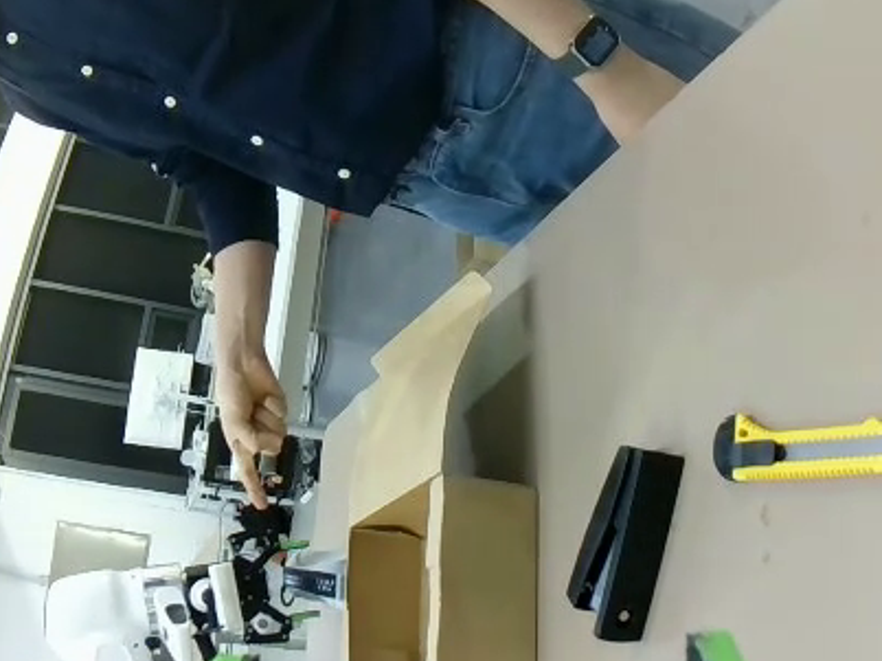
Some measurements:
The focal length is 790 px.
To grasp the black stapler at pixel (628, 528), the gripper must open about 5cm.
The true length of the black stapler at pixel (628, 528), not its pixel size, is 12cm.
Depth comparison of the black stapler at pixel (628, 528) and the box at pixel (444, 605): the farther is the box.
